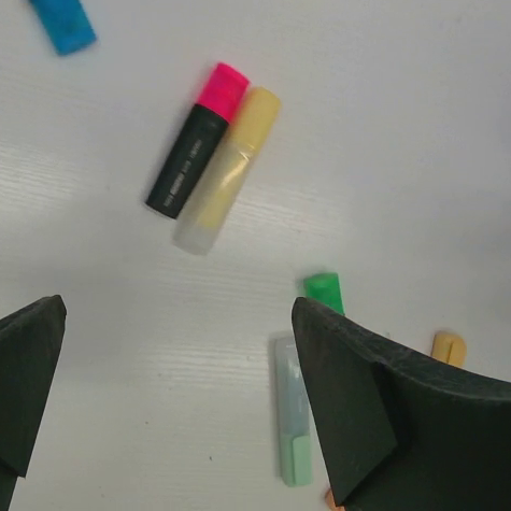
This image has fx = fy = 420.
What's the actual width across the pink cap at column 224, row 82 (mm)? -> about 26 mm
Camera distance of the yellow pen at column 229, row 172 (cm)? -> about 27.8 cm
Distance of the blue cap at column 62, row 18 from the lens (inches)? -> about 9.6 in
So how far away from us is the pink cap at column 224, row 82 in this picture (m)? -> about 0.269 m
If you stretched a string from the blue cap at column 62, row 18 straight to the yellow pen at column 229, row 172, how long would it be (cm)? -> about 13.5 cm
